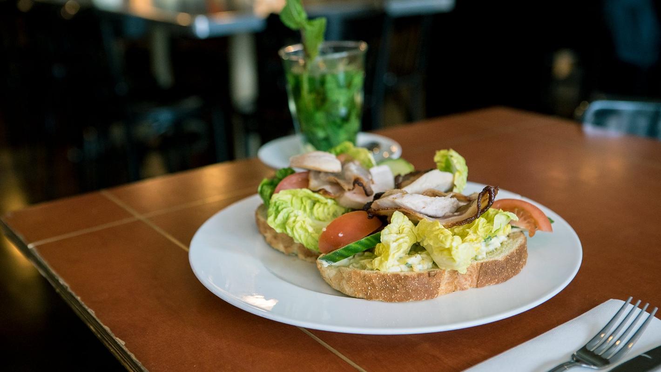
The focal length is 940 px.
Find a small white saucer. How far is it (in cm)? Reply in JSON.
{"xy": [293, 147], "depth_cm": 101.3}
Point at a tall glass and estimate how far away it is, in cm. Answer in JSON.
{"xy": [325, 92], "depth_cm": 95.4}
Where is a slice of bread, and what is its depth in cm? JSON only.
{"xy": [429, 279], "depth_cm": 63.3}
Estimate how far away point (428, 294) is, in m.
0.64
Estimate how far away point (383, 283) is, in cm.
63.6
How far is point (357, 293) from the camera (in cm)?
64.6
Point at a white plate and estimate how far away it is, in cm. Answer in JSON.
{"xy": [336, 312], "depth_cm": 61.8}
